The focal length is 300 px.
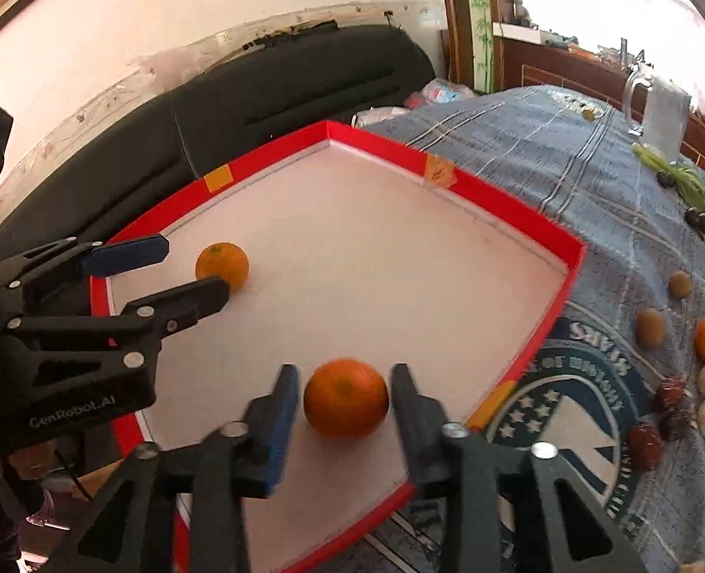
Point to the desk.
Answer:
(592, 169)

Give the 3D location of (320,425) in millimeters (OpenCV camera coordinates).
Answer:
(-11, 48, 97)

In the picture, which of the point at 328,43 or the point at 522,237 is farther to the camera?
the point at 328,43

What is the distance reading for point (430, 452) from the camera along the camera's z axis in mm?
67

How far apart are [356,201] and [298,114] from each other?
79.4cm

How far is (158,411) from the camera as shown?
0.424ft

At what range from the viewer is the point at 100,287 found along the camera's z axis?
0.580 feet

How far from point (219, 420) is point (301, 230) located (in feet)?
0.441

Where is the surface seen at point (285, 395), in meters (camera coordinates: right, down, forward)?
(-0.021, 0.034, 0.090)

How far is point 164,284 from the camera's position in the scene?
190 mm

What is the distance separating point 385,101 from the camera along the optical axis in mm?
956

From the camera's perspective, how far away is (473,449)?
0.206 ft

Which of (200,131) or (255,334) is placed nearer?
(255,334)

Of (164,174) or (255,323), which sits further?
(164,174)

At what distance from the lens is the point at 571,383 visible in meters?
0.122

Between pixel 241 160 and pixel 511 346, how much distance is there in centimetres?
25.1

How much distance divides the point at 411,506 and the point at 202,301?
0.128m

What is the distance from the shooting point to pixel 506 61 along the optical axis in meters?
0.875
